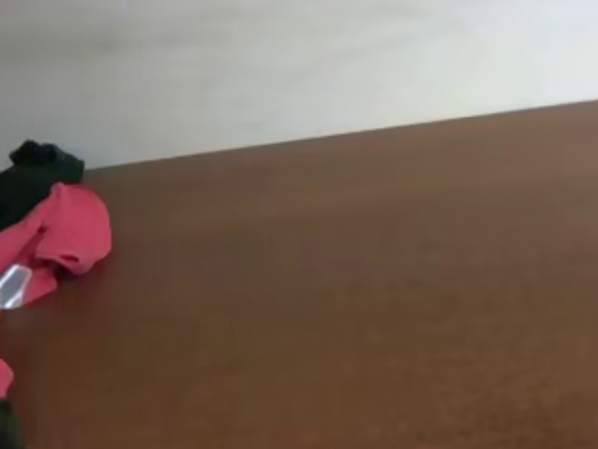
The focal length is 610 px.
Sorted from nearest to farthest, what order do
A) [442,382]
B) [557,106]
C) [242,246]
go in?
[442,382] < [242,246] < [557,106]

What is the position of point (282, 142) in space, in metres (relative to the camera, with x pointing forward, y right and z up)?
(0.621, -0.017, 0.083)

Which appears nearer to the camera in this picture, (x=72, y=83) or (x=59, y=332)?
(x=59, y=332)

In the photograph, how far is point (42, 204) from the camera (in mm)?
465

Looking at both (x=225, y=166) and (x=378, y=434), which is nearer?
(x=378, y=434)

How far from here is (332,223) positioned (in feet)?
1.56

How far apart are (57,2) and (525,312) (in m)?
0.47

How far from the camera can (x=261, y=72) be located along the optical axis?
23.28 inches

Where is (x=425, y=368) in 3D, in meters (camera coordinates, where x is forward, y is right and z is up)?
(0.334, 0.069, -0.079)

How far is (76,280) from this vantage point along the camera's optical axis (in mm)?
457

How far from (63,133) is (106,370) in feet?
1.08

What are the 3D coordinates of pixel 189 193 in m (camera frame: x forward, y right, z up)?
(0.553, -0.098, 0.028)

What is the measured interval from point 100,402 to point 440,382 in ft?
0.61

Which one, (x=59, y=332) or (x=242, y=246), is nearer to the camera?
(x=59, y=332)

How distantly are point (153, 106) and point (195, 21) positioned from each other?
0.311 ft

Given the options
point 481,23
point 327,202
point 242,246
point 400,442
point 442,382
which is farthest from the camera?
point 481,23

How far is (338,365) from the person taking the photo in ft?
1.14

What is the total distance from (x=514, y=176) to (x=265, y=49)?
25.7 cm

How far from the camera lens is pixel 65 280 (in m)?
0.46

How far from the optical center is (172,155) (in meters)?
0.63

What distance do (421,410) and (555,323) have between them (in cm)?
10.2

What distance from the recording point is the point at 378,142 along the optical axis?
59.1cm

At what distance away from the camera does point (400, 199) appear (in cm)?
49.6
